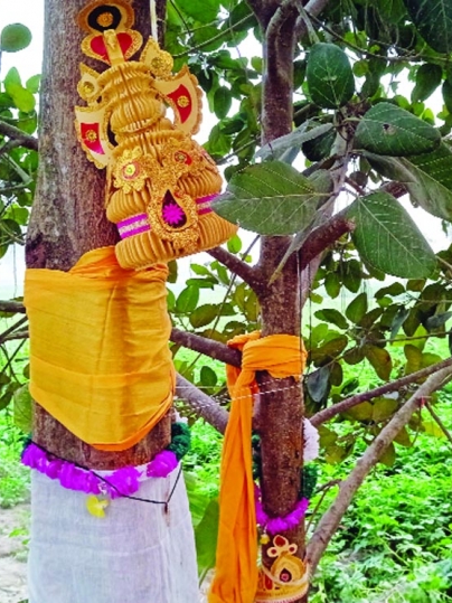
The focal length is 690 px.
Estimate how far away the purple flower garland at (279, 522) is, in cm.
70.9
